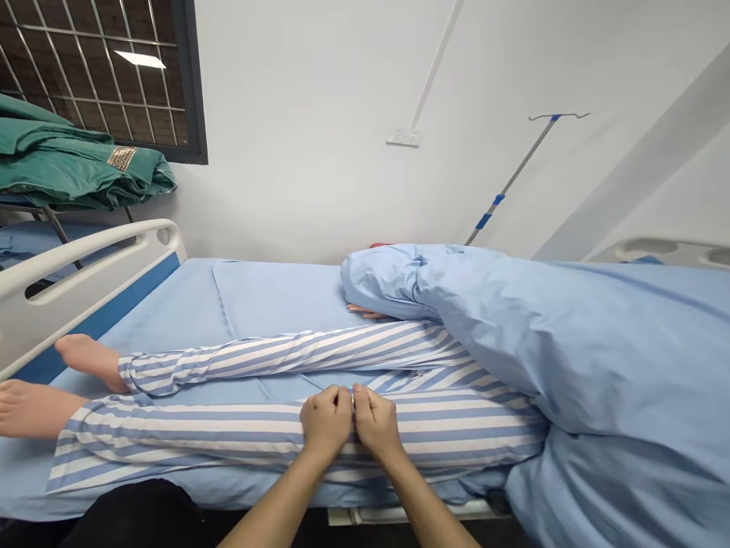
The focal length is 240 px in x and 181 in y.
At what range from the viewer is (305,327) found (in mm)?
645

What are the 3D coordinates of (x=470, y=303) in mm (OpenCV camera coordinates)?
(191, 75, 524)

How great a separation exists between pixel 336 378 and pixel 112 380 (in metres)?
0.447

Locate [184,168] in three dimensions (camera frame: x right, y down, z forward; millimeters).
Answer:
(-912, -719, 1012)

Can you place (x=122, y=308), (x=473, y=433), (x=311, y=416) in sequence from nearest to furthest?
1. (x=311, y=416)
2. (x=473, y=433)
3. (x=122, y=308)

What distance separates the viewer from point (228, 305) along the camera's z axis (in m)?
0.655

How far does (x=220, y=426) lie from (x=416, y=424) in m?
0.310

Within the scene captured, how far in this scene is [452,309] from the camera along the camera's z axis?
0.546 metres

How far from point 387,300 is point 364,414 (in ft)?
1.333

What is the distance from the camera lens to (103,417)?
0.870 ft

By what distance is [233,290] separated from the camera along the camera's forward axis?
2.388 ft

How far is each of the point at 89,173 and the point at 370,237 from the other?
4.185ft

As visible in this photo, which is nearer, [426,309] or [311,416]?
[311,416]

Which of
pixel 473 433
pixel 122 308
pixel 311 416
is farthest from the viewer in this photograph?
pixel 122 308

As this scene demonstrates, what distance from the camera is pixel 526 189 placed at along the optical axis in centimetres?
140.4

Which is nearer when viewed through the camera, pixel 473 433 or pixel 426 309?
pixel 473 433

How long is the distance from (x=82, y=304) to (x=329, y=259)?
1.090 meters

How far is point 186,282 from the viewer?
71.5cm

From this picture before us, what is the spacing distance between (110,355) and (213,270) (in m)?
0.554

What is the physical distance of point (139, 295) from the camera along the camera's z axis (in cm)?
57.6

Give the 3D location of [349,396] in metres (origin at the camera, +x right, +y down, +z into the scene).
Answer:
(-0.026, 0.241, 0.358)

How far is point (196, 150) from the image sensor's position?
3.206 feet
